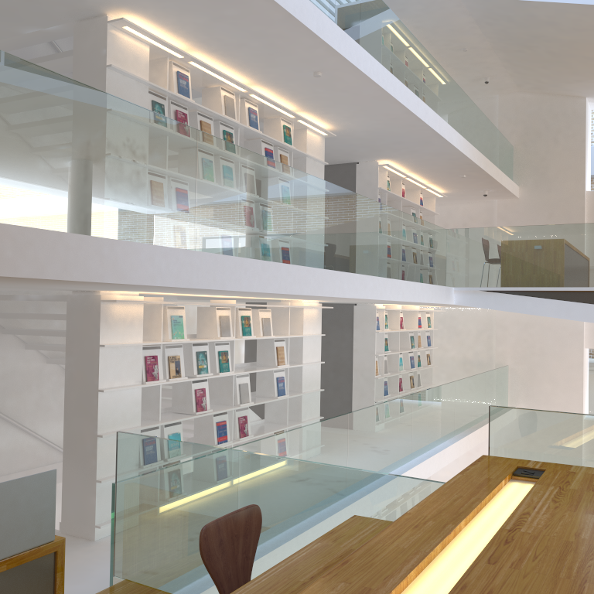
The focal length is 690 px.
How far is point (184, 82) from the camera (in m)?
5.84
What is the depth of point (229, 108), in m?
6.46
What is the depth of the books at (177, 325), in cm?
580.9
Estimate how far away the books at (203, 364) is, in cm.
612.8
